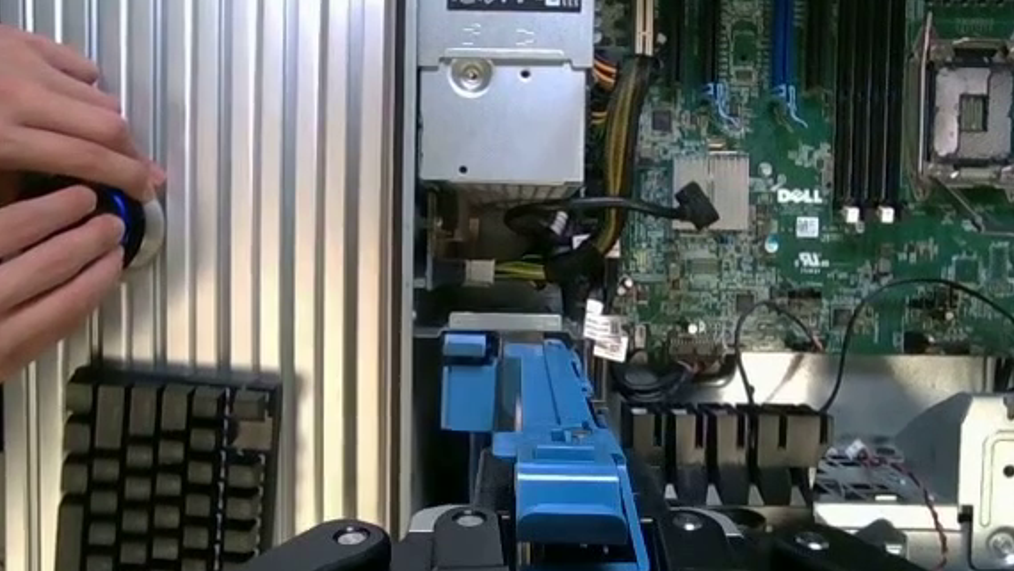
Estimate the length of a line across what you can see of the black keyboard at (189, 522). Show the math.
Physical size ≈ 12.3 cm
Opposite edges: (58, 514), (270, 528)
Apparent size = √((270 − 58)² + (528 − 514)²) = 212 px
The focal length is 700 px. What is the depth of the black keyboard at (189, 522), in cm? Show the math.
Distance = focal length × physical size ÷ apparent size = 700 × 12.3 ÷ 212 = 40.6 cm
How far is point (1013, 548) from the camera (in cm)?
34.0
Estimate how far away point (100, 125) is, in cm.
38.6
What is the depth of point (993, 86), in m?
0.409
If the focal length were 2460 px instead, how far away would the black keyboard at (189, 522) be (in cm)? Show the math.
Distance = focal length × physical size ÷ apparent size = 2460 × 12.3 ÷ 212 = 142.7 cm
